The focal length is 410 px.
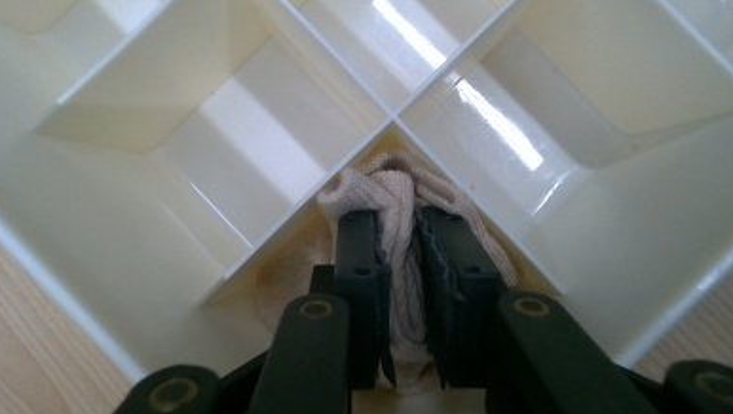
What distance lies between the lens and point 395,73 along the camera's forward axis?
0.472 ft

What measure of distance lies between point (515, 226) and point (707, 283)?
2.94 inches

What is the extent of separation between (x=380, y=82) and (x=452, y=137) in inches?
1.23

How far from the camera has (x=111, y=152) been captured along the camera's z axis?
12.5cm

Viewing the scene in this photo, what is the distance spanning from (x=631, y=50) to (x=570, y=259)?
59 millimetres

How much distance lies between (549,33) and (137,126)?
0.437 feet

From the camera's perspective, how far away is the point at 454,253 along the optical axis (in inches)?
3.13

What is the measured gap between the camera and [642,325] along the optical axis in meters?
0.068

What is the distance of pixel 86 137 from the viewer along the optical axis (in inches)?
4.44

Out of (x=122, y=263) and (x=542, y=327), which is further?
(x=122, y=263)

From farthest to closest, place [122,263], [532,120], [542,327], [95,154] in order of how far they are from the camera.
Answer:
[532,120]
[95,154]
[122,263]
[542,327]

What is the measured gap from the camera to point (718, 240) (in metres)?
0.071

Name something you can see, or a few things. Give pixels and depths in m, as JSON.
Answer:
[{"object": "white divided tray", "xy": [82, 221], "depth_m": 0.086}]

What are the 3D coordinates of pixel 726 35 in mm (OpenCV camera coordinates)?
(120, -57, 139)

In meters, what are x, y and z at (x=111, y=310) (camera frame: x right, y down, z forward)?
(-0.045, 0.018, 0.072)

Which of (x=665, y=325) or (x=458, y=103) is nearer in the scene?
(x=665, y=325)

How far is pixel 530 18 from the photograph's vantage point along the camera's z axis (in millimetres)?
134

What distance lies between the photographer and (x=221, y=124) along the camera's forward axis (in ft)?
0.472
